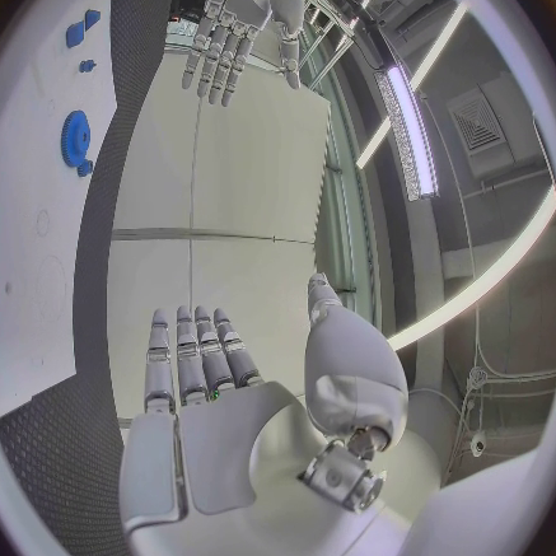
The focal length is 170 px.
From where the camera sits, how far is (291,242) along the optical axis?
3.913ft

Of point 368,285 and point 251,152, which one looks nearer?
point 251,152

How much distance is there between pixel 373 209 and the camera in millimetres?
1825

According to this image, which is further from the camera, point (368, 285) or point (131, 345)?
point (368, 285)

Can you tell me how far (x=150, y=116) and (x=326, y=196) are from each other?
185.9cm

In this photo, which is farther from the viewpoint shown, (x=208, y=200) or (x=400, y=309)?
(x=400, y=309)

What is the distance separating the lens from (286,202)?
3.637 feet

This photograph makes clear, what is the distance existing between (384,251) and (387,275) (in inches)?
9.28

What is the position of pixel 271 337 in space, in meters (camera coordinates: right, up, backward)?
(-0.039, -0.301, -1.056)

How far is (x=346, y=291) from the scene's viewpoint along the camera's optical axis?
2.107m

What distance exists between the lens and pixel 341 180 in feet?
6.861

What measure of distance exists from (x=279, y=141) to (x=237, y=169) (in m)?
0.307

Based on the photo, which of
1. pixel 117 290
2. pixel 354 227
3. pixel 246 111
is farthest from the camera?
pixel 354 227

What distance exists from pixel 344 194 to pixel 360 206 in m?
0.286

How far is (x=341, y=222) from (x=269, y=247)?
139.2cm

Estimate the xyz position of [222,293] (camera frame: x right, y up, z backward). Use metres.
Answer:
(-0.316, -0.069, -0.941)

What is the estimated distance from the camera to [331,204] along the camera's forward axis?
2.015 metres

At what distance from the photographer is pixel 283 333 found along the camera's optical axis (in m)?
1.093

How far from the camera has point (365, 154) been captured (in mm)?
1416

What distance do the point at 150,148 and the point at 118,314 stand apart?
712 mm

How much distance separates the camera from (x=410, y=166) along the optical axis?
1.339 feet

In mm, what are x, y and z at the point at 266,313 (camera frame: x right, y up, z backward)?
(-71, -177, -1057)

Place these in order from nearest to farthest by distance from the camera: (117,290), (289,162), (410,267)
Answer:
(117,290) → (289,162) → (410,267)
